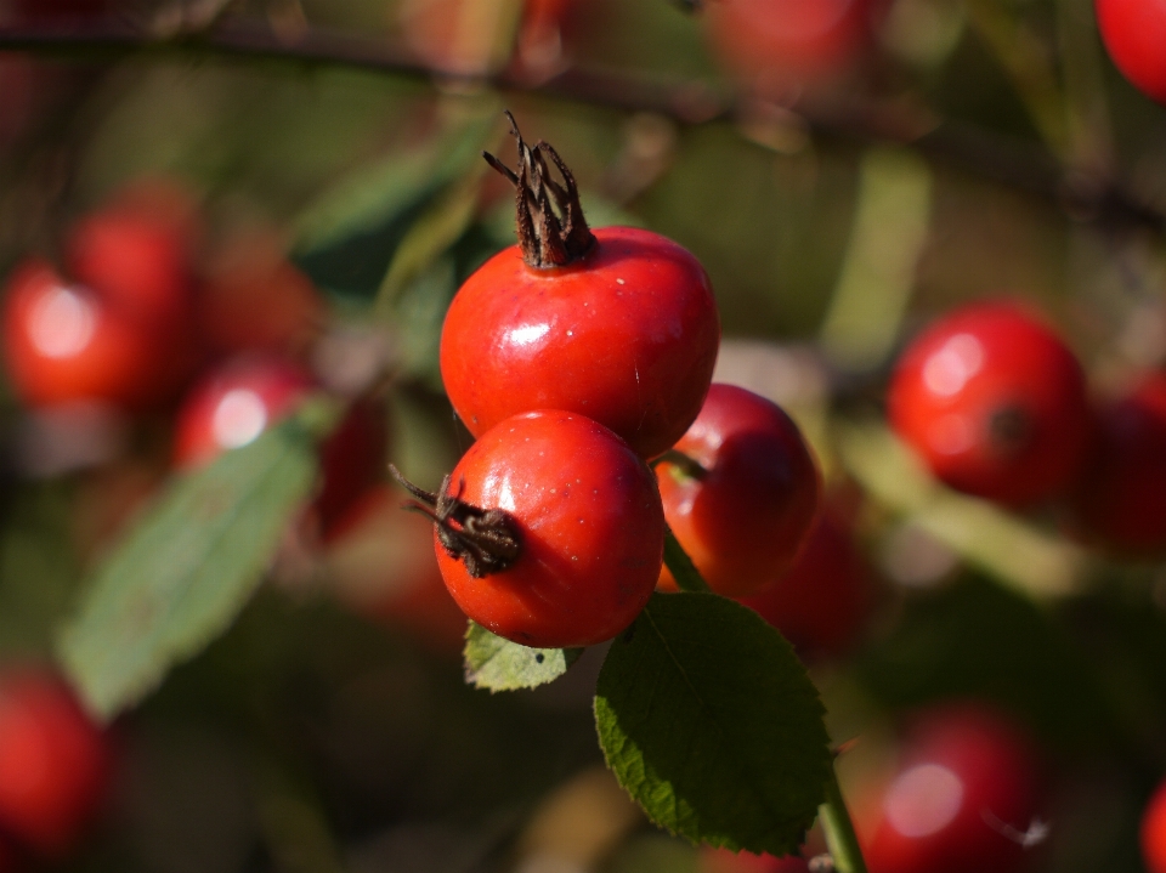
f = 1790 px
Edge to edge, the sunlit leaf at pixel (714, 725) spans one centimetre.
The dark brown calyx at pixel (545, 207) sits nine centimetres from the camera.
